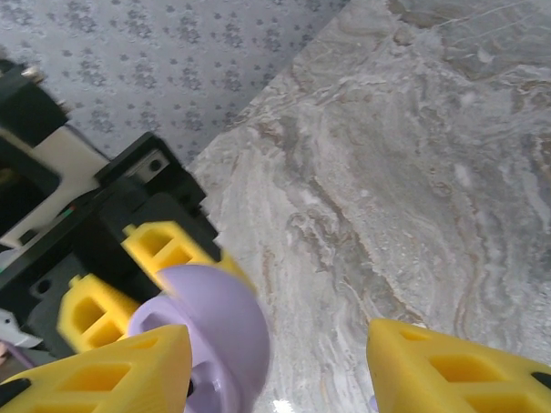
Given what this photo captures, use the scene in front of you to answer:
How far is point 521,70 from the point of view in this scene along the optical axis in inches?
16.37

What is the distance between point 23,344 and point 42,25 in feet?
1.515

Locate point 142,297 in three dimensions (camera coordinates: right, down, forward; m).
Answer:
(-0.061, 0.041, 0.162)

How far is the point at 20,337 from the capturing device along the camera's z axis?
414 mm

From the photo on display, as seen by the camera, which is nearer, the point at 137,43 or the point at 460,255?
the point at 460,255

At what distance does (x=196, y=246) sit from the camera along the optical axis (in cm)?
13.3

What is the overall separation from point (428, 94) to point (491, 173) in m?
0.154

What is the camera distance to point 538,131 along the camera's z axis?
0.370 meters

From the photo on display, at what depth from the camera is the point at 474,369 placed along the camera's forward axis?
7.0cm

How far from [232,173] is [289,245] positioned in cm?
20.6

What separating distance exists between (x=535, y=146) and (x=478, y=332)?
20.3 cm

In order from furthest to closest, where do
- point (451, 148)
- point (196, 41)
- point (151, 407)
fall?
point (196, 41) > point (451, 148) > point (151, 407)

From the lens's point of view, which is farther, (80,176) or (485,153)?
(485,153)

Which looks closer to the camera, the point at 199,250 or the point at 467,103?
the point at 199,250

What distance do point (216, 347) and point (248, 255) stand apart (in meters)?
0.410

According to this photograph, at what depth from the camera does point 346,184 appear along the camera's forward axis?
0.477 m

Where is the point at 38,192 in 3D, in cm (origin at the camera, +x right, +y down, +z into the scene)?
(-8.2, -0.5, 12.2)

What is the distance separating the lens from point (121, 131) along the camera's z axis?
2.226 ft

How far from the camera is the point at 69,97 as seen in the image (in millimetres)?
606

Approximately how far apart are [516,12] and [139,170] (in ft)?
1.772

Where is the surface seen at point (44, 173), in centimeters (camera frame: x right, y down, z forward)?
(-8.0, -1.1, 12.1)

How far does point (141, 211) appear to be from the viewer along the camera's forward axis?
139 millimetres

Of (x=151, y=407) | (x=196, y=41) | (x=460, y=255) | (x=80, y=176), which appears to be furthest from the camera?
(x=196, y=41)
